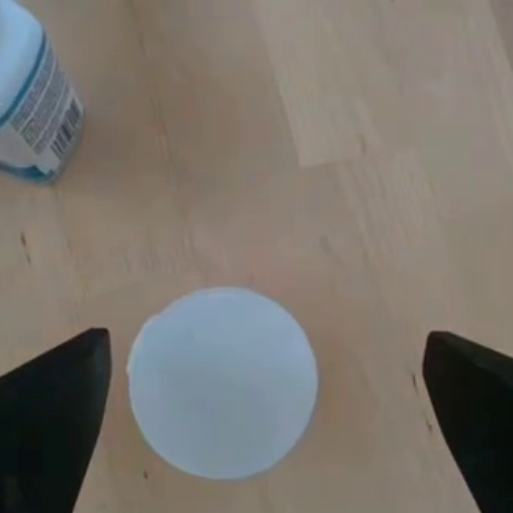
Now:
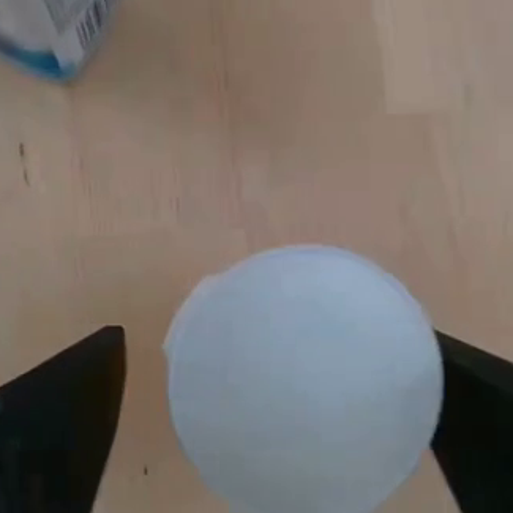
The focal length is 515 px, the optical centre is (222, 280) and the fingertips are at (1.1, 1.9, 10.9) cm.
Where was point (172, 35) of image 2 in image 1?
[127, 134]
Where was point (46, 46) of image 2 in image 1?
[30, 163]
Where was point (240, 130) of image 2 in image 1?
[187, 199]
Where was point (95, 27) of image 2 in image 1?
[66, 141]
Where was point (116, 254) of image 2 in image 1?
[102, 307]
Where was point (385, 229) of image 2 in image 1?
[312, 259]
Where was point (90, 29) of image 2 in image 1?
[63, 143]
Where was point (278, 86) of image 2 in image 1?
[213, 160]
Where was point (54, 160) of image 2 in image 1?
[48, 243]
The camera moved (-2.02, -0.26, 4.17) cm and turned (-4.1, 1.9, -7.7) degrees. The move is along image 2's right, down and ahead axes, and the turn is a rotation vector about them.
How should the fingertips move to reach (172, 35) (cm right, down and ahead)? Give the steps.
Same point in image 1: (127, 134)
Lens distortion: small
Corrected for the turn = (127, 134) rotated by (4.1, -1.9, 7.7) degrees = (130, 79)
Parallax in y = 79 - 35 = 44 px
Pixels from centre = 79 - 280 = -201 px
Depth = (focal length * move down - pixels from centre * move ahead) / parallax = (515 * (-0.26) - (-201) * 4.17) / 44 = (-133.9 - (-838.17)) / 44 = 704.27 / 44 = 16.0 cm
Right of the camera = (x - centre x) * depth / focal length = (172 - 222) * 16.0 / 515 = -1.6 cm
Down from the camera = (y - centre y) * depth / focal length = (35 - 280) * 16.0 / 515 = -7.6 cm
Offset = (right, down, depth) - fingertips = (-1.6, -7.6, 16.0) - (1.1, 1.9, 10.9) = (-2.7, -9.5, 5.1) cm
Is that point where the fingertips would close? no
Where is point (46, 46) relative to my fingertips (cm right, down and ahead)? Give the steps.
Same point in image 1: (30, 163)
Lens distortion: small
Corrected for the turn = (30, 163) rotated by (4.1, -1.9, 7.7) degrees = (27, 95)
Parallax in y = 95 - 46 = 49 px
Pixels from centre = 95 - 280 = -185 px
Depth = (focal length * move down - pixels from centre * move ahead) / parallax = (515 * (-0.26) - (-185) * 4.17) / 49 = (-133.9 - (-771.45)) / 49 = 637.55 / 49 = 13.0 cm
Right of the camera = (x - centre x) * depth / focal length = (46 - 222) * 13.0 / 515 = -4.4 cm
Down from the camera = (y - centre y) * depth / focal length = (46 - 280) * 13.0 / 515 = -5.9 cm
Offset = (right, down, depth) - fingertips = (-4.4, -5.9, 13.0) - (1.1, 1.9, 10.9) = (-5.5, -7.8, 2.1) cm
Is that point where the fingertips would close? no
